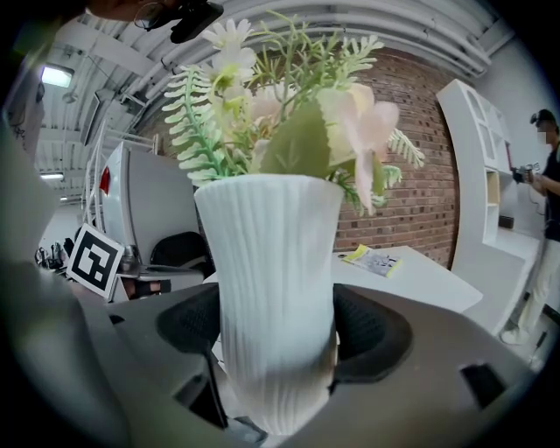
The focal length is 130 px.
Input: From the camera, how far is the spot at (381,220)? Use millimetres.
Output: The camera is 715 millimetres from the spot at (381,220).
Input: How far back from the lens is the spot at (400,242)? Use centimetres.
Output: The depth is 70.1 centimetres.
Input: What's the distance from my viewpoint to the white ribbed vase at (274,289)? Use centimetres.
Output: The camera is 5.3 centimetres from the white ribbed vase at (274,289).
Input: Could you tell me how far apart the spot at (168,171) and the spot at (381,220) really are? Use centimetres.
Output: 142.4 centimetres
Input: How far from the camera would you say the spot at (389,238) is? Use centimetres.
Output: 71.6 centimetres, roughly.
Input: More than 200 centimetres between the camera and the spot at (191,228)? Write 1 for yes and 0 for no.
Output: 0
